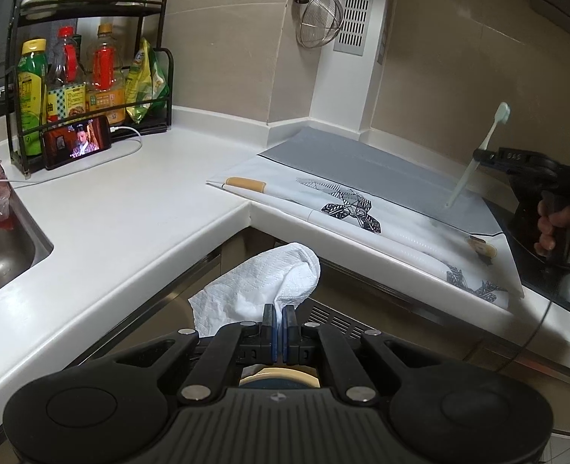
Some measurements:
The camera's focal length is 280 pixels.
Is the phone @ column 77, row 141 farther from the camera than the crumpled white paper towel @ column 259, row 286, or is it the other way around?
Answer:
The phone
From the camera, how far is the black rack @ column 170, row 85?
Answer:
Roughly 61 cm
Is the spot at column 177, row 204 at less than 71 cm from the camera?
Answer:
Yes
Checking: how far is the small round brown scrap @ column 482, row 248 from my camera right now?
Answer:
Roughly 39 cm
